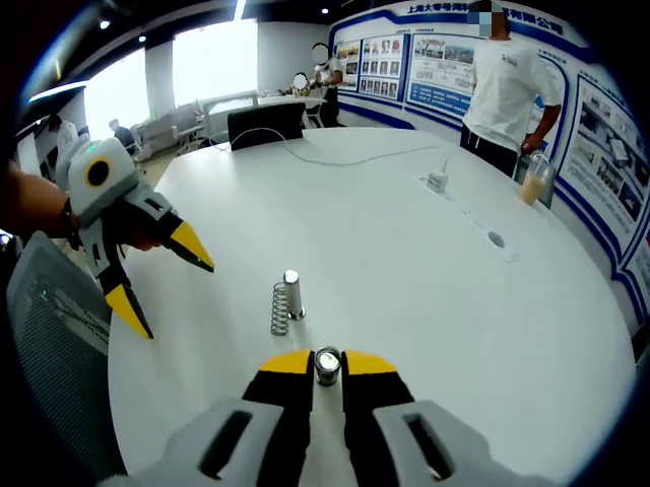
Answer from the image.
1. does the point at 474,146 sit closer to the lens than the point at 306,178 does
no
2. Guess how far the point at 477,98 is from the lens. Use millimeters.
about 657 mm
3. The point at 285,161 closer than 200 mm to the lens?
no
4. Depth-wise, how much farther is the point at 189,101 than the point at 378,338? Use millimeters.
about 2614 mm
5. What's the depth to the point at 368,144? Use millimeters.
about 592 mm
